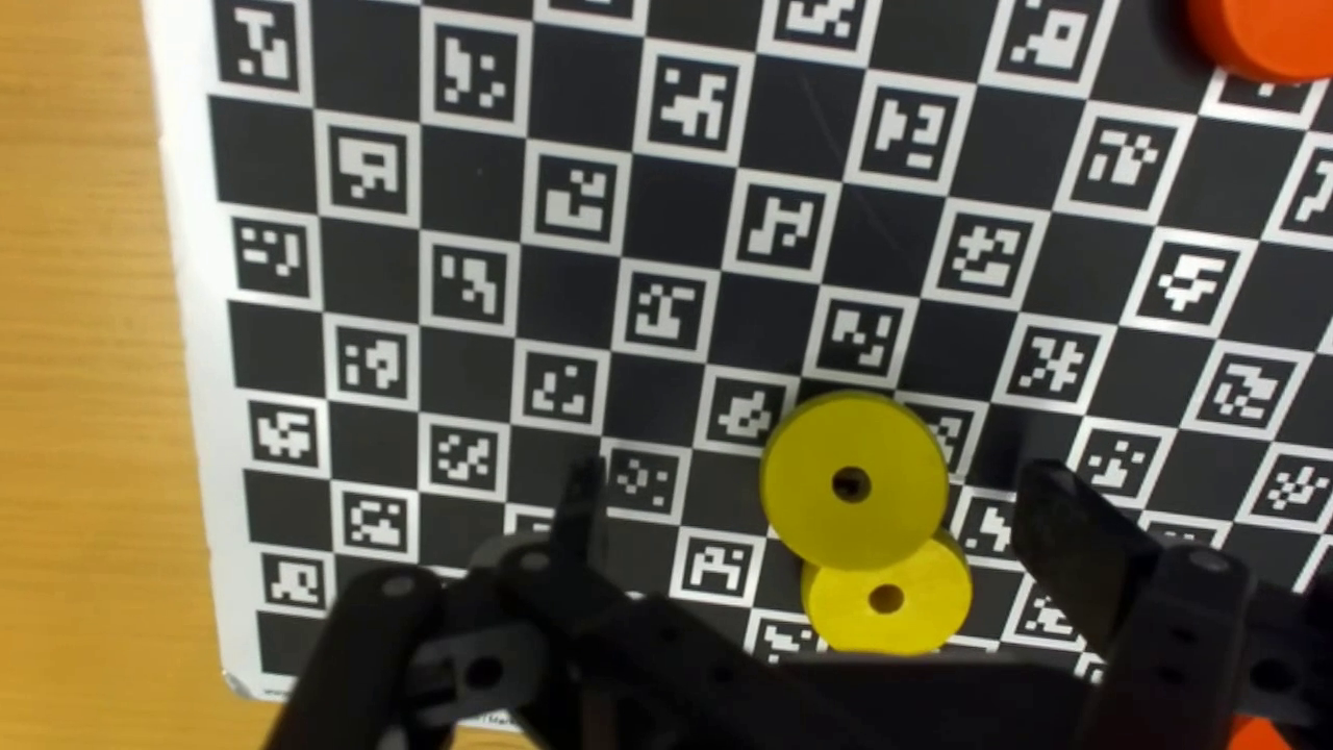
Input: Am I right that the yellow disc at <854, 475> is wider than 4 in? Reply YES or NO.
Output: NO
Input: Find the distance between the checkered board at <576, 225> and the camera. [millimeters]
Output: 149 mm
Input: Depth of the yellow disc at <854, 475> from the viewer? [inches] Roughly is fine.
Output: 6 in
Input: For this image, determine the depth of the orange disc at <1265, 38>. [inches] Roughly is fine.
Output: 5 in
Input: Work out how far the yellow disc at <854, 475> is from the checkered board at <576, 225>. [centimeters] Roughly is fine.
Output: 8 cm
